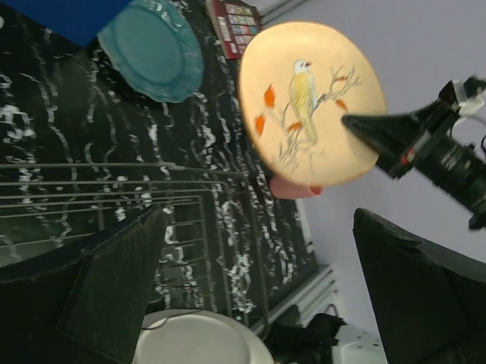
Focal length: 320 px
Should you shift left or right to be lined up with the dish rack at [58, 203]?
Left
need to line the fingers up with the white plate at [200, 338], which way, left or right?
Left
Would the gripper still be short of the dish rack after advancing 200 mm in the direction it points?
No
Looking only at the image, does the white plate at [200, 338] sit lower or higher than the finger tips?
Lower
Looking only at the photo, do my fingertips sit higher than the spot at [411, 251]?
Yes
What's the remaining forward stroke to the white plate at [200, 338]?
17 mm
